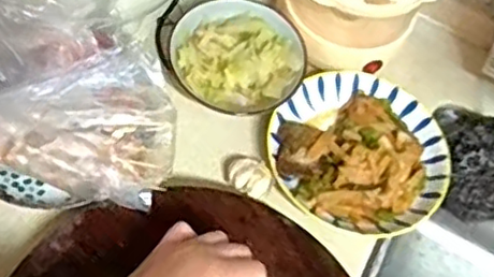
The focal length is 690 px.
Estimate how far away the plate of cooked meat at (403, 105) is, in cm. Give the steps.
Endpoints: (266, 154), (449, 154)
True span: about 17.9 cm
Span in pixels = 449 - 266 = 183 px
Distance = focal length * true span / span in pixels = 690 * 17.9 / 183 = 67.5 cm
